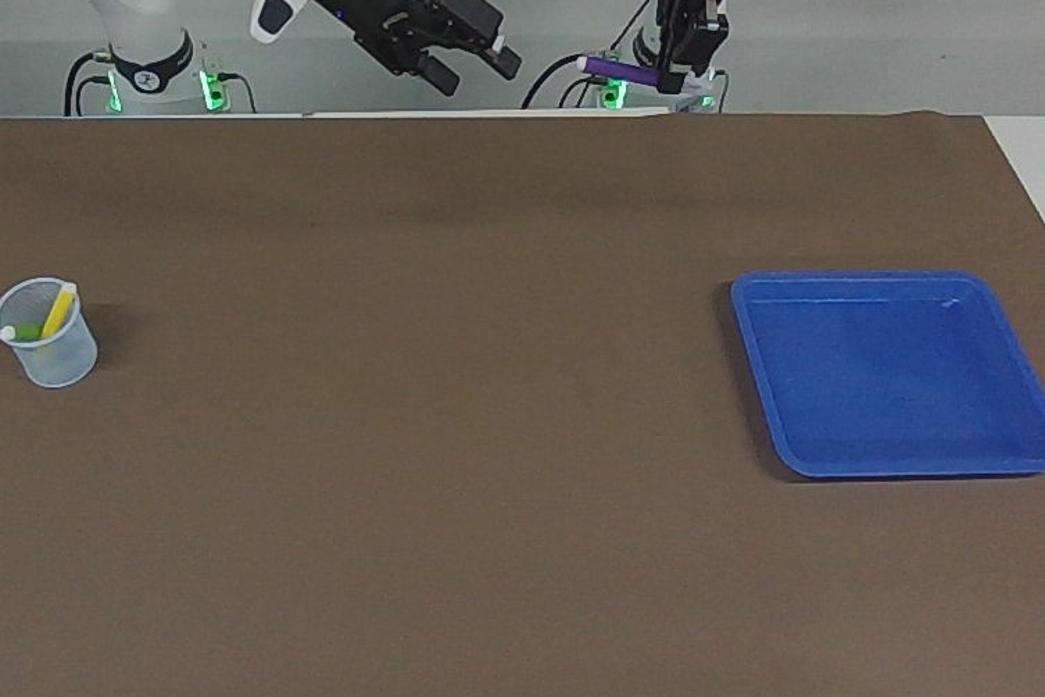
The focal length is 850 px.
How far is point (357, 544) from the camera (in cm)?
88.2
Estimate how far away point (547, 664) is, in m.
0.82
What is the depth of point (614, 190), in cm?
117.3
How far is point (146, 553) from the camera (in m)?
0.87
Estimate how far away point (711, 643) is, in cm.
83.4
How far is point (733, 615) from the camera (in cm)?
84.9
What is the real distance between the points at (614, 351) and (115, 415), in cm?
58.4
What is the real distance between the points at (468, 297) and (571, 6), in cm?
104.0
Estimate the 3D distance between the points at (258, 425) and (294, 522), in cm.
12.3
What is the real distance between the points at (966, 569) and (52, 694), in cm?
91.4
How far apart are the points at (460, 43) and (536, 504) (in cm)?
49.2
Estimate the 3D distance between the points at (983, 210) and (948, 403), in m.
0.34
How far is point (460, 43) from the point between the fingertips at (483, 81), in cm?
7.3
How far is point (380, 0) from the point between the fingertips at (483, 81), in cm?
13.6
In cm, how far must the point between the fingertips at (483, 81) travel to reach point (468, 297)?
36.4
